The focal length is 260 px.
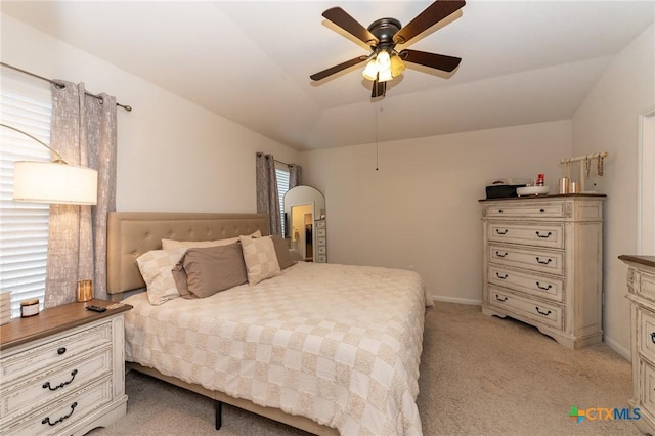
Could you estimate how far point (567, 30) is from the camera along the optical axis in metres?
2.17

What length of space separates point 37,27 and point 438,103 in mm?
3667

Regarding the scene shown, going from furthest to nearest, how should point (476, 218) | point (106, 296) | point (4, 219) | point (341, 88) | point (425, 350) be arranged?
point (476, 218)
point (341, 88)
point (425, 350)
point (106, 296)
point (4, 219)

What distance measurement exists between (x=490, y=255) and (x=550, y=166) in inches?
56.4

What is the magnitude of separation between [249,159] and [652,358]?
12.7 ft

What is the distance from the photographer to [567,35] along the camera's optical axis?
2227mm

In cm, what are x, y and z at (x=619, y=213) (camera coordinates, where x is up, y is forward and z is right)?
(4, 243, 270)

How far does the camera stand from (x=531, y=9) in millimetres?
1952

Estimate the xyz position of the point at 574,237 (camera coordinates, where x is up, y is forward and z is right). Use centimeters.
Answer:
(-19, 250, 235)

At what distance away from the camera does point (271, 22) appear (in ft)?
6.61

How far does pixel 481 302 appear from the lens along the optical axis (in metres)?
3.75

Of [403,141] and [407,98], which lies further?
[403,141]

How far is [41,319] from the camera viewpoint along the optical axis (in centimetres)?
144

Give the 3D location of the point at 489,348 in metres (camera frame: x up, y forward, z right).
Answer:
(-1.23, 2.48, 1.53)

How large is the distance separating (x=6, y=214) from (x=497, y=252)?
4355mm

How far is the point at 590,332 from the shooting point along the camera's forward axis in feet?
8.32

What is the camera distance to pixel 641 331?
1560 mm

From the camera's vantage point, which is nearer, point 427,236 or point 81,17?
point 81,17

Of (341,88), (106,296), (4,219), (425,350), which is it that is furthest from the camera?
(341,88)

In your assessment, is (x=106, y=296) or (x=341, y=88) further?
(x=341, y=88)

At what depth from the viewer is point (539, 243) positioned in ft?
9.07

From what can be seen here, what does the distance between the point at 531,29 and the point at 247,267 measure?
3.14 metres

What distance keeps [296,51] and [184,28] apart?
890 mm
